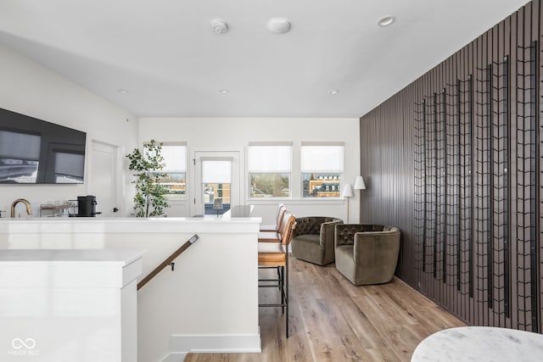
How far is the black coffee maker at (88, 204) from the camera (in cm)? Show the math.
Edges: (87, 195), (87, 217)
True span ~ 23.1 cm
Span in pixels = 217 - 195 = 22 px
Focal length ~ 290 px
Depth = focal length * true span / span in pixels = 290 * 23.1 / 22 = 304.5 cm
